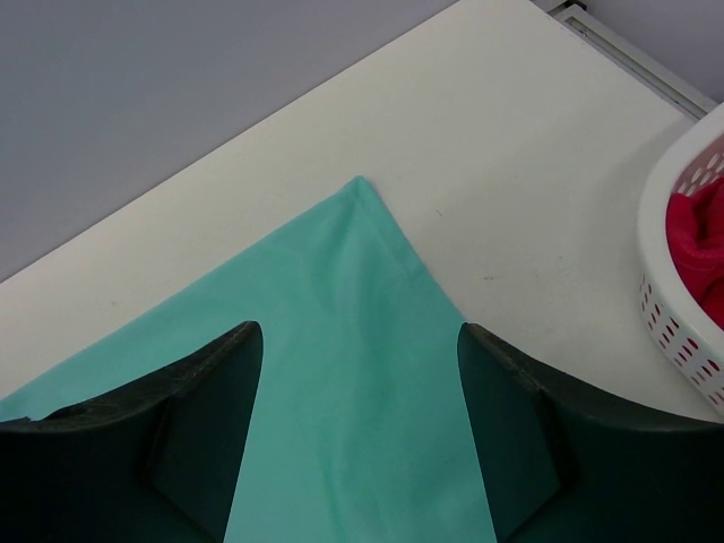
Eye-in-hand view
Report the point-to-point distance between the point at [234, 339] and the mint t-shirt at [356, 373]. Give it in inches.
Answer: around 6.9 in
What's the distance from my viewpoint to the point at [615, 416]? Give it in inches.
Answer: around 2.7 in
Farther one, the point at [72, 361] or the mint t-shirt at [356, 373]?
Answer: the point at [72, 361]
